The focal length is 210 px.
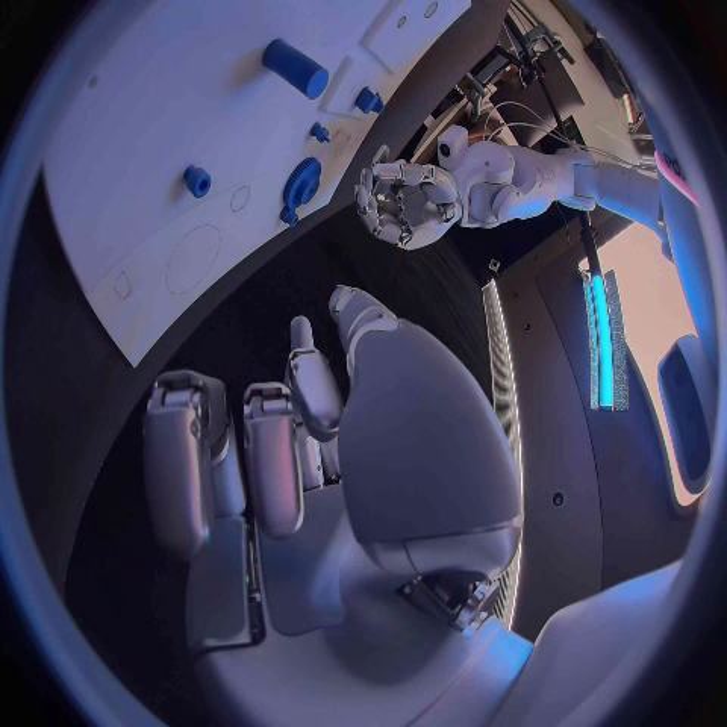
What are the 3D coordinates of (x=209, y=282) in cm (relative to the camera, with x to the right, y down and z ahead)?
(-15.7, -6.9, 17.7)

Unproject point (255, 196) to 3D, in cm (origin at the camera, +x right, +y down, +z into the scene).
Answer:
(-10.2, -13.3, 16.2)

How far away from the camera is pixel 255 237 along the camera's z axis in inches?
8.19

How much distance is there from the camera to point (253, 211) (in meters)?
0.175

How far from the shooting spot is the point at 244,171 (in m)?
0.128

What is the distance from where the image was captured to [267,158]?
5.50 inches

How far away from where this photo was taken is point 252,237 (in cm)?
20.3

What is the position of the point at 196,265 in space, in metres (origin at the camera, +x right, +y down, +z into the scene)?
(-0.148, -0.071, 0.144)

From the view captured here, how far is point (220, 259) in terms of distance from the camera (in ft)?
0.568

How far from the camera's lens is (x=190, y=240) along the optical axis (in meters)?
0.120

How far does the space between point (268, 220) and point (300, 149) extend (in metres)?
0.078

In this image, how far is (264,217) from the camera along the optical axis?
0.654 ft

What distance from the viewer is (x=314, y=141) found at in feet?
0.581
